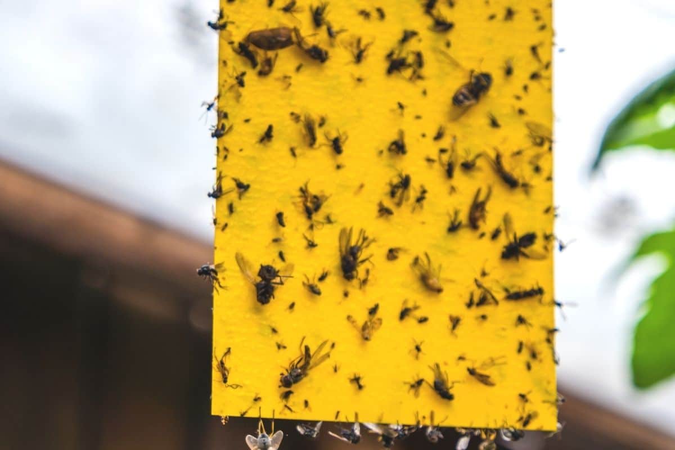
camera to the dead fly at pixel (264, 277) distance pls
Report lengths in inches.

Approximately 9.0 inches

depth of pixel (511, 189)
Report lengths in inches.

Approximately 9.5 inches

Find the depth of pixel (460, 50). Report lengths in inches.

Approximately 9.4 inches

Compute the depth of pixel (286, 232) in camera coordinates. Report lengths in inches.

Approximately 9.2 inches

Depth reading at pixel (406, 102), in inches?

Approximately 9.4 inches

